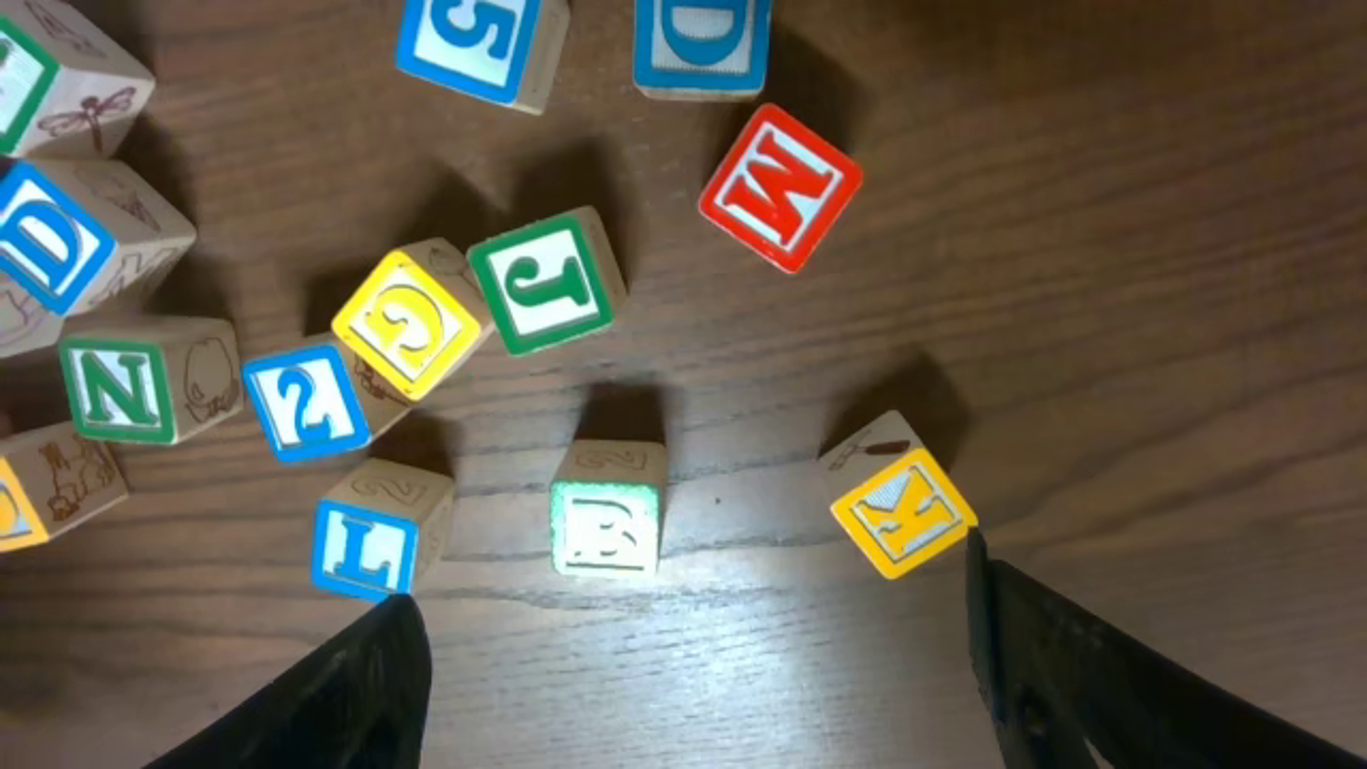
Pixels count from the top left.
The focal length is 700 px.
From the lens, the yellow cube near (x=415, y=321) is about 18.0 centimetres away.
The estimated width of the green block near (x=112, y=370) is 2.9 centimetres.
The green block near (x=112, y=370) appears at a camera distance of 18.9 centimetres.
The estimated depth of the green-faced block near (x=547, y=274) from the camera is 17.5 centimetres.
